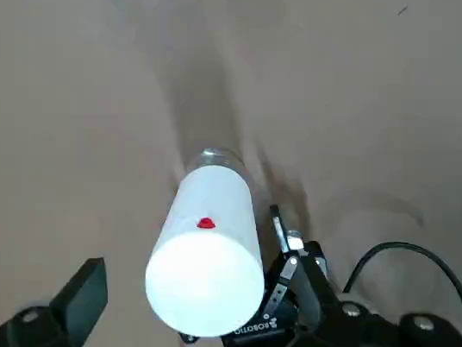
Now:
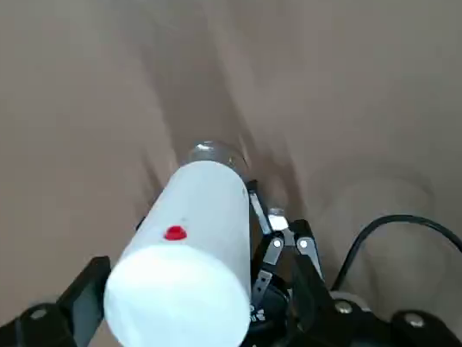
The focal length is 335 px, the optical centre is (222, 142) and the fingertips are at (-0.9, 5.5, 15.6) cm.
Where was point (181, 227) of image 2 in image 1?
[209, 218]
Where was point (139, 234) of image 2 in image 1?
[169, 226]
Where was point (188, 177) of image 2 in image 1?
[200, 179]
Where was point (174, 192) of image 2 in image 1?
[191, 193]
